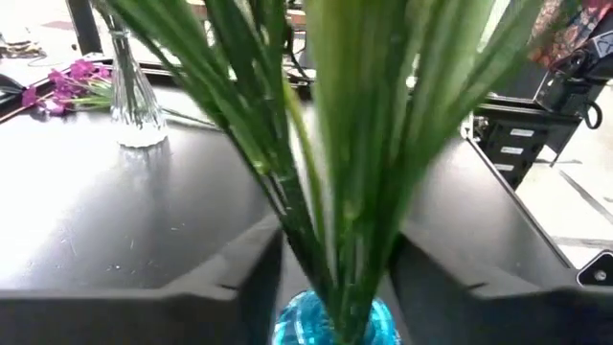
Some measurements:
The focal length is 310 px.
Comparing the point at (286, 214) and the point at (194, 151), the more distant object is the point at (194, 151).
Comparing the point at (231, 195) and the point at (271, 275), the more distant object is the point at (231, 195).
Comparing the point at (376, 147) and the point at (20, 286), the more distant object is the point at (20, 286).
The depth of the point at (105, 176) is 0.368 m.
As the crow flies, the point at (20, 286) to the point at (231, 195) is 0.194 m.
